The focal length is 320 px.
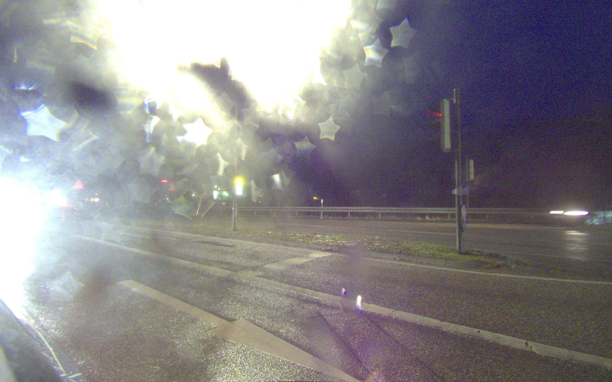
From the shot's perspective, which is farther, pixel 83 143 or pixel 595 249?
pixel 83 143

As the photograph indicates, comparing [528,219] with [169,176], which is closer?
[528,219]

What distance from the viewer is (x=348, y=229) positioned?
1367 cm

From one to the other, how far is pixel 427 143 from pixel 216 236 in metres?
7.77

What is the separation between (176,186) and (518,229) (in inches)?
1153

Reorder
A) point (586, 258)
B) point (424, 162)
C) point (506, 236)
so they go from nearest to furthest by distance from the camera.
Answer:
point (586, 258)
point (506, 236)
point (424, 162)

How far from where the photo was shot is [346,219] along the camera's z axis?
810 inches

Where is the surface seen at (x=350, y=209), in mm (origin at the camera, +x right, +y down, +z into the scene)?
(3162, 1261, 20626)

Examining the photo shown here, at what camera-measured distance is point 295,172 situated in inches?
2154

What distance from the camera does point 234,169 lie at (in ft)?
40.4

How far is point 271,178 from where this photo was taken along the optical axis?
4580 centimetres

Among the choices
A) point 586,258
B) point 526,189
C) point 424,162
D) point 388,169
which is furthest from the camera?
point 388,169

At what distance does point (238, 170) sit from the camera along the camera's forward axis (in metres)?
12.2

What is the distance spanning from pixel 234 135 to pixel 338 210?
34.8 ft

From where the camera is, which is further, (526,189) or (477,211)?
(526,189)

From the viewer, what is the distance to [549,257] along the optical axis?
22.4 ft

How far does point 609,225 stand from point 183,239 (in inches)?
701

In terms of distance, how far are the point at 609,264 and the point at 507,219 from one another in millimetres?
13100

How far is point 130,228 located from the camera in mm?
14931

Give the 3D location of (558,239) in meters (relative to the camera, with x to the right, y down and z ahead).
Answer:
(7.65, 1.45, 9.46)

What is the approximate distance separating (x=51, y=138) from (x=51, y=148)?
762 millimetres

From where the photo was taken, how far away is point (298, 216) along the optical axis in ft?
74.1

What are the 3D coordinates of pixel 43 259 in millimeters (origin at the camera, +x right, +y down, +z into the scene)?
(-6184, 1615, 7617)
